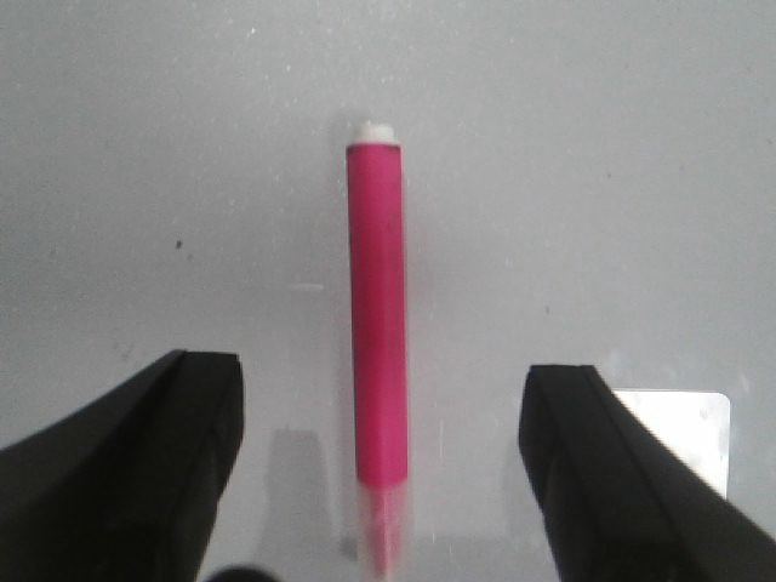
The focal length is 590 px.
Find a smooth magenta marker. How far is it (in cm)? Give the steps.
Pixel: (376, 152)
Edge pixels: (353, 353), (405, 352)
Span in the image = √((405 − 353)² + (353 − 352)²) = 52 px
True span ≈ 1.5 cm
Distance from the camera = focal length × true span / span in the image = 590 × 1.5 / 52 = 17.0 cm
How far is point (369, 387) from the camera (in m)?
0.167
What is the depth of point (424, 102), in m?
0.176
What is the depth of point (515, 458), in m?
0.178
